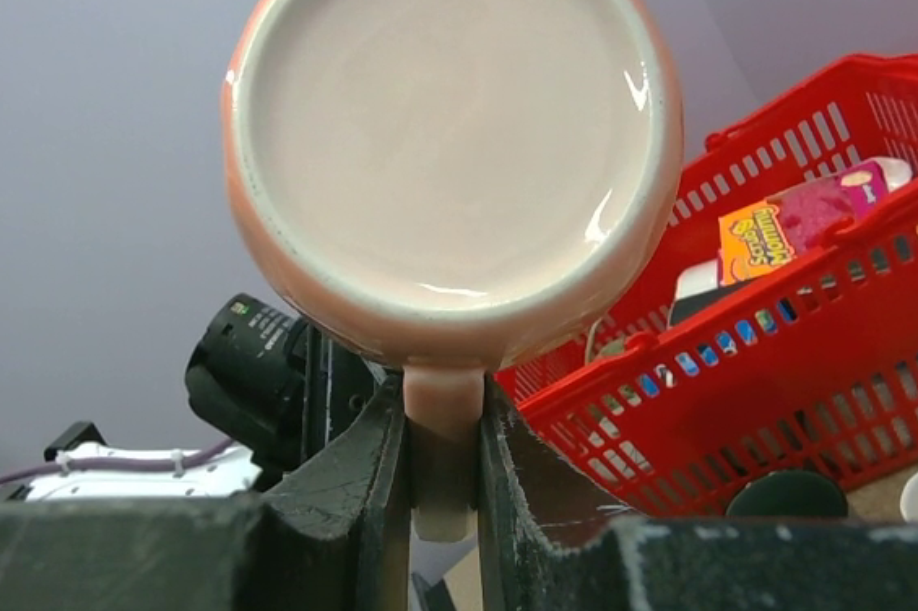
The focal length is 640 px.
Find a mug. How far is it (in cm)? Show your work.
Location: (450, 96)
Endpoints: (288, 300), (673, 70)
Size in pixels = sqrt((673 - 288)^2 + (300 - 70)^2) = 448 px
Physical size: about 7.4 cm
Depth = focal length * physical size / size in pixels = 640 * 7.4 / 448 = 10.6 cm
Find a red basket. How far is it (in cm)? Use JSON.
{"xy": [840, 389], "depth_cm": 47.7}
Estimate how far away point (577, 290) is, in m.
0.101
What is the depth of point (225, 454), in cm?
38.9
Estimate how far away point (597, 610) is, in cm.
3.7
